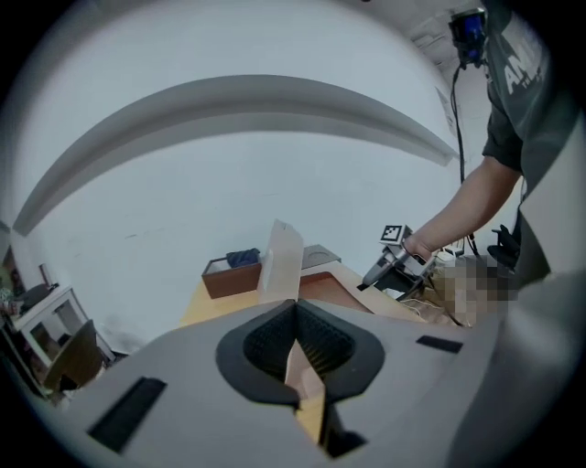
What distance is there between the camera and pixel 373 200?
0.733 m

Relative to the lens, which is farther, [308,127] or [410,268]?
[308,127]

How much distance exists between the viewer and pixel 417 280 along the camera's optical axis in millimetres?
275

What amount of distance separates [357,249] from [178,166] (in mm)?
980

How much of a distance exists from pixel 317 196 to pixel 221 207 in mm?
426

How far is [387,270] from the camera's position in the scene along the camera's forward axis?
0.994ft

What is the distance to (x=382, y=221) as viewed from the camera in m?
0.786

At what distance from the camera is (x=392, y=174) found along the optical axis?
749 millimetres

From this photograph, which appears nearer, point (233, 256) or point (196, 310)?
point (196, 310)

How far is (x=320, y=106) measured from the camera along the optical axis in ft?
1.775

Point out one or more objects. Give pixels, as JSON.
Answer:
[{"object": "thin cover", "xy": [282, 260]}]

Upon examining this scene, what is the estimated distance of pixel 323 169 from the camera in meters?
0.614

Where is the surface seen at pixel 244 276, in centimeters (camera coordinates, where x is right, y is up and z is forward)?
(-15.9, -14.2, 42.6)

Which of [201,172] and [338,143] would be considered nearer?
[201,172]

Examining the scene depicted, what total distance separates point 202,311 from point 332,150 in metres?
0.849

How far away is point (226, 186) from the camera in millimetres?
512

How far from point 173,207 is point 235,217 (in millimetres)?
274

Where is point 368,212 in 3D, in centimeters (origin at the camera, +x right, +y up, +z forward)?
(43.1, 12.0, 73.7)
